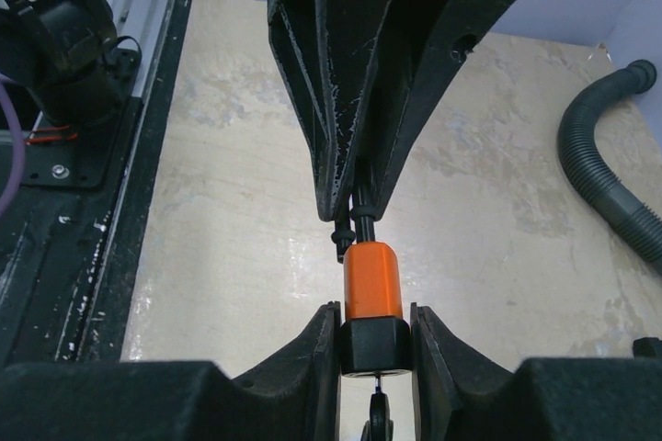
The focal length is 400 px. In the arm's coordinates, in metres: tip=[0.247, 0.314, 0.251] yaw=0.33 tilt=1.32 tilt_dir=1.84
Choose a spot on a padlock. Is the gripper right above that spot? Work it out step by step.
Padlock: pixel (372, 280)
Where the gripper would land: (378, 323)
Offset right in the picture ≈ -0.006 m
Offset up in the picture ≈ 0.006 m
Picture right, in the arm's axes = (cos(yaw), sin(yaw)) = (cos(0.33), sin(0.33)) = (0.946, 0.324)
Picture up, in the arm's axes = (-sin(yaw), cos(yaw)) = (-0.324, 0.946)
Move = offset right * picture right + offset up * picture up = -0.006 * (0.946, 0.324) + 0.006 * (-0.324, 0.946) = (-0.008, 0.004) m
Goal = tip + move = (0.247, 0.314) + (-0.008, 0.004) = (0.239, 0.318) m
Distance to move = sqrt((-0.008)^2 + 0.004^2) = 0.009 m
Lined up (within 0.02 m)? 0.009 < 0.02, so yes
